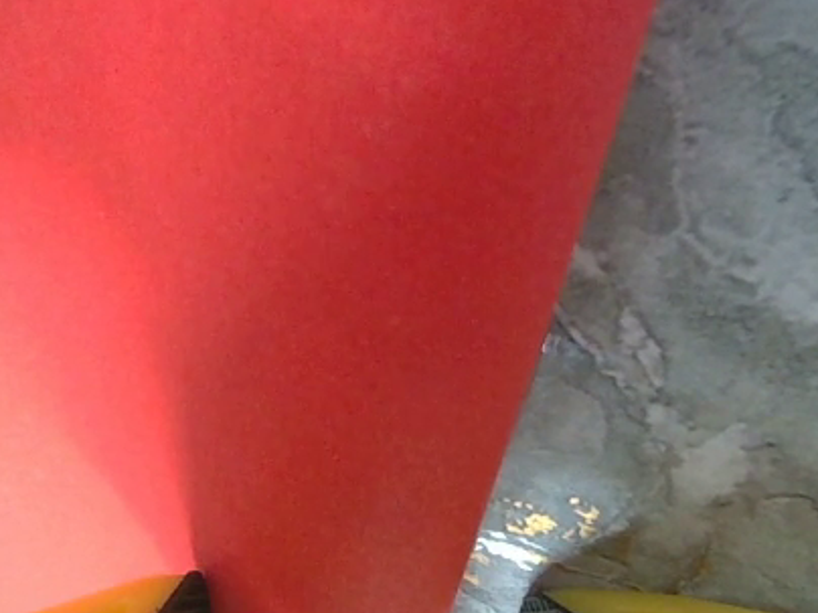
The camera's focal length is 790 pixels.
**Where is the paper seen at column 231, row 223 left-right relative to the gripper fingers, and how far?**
From here, 1.4cm to the left.

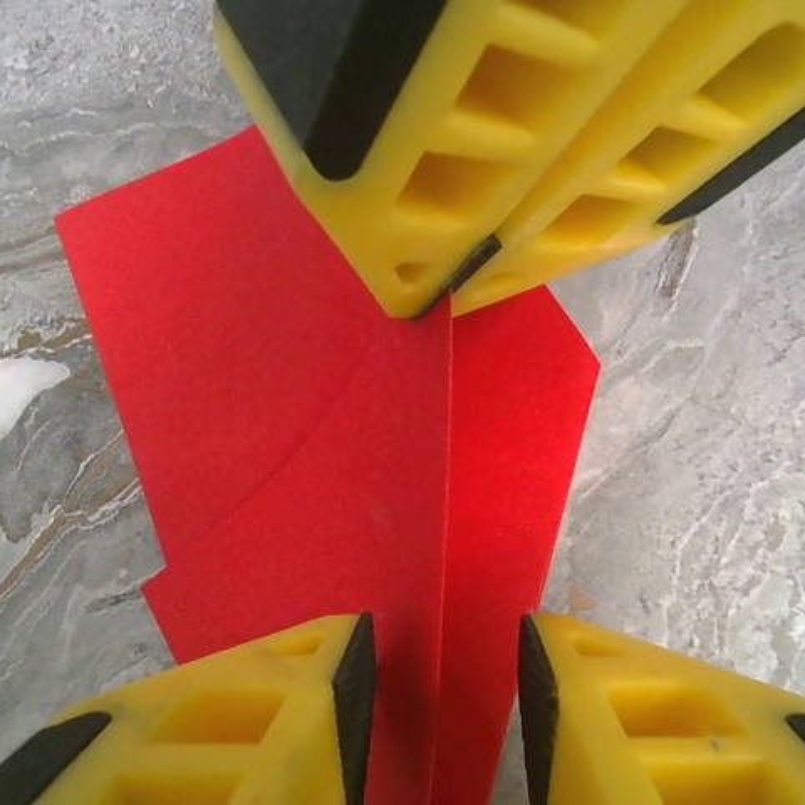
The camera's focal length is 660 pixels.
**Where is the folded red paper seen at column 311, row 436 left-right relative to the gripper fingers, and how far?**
From here, 2.7cm to the left.

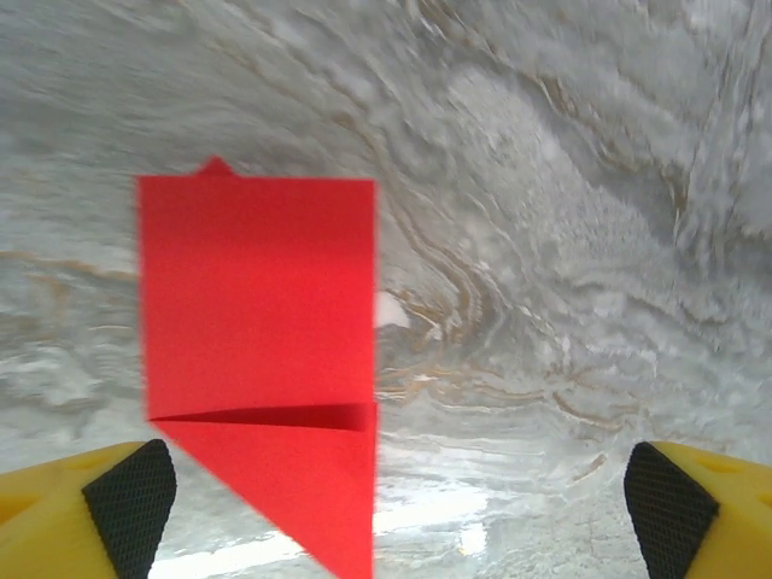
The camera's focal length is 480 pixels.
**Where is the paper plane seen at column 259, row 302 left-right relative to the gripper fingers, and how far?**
From here, 5.9cm to the left.

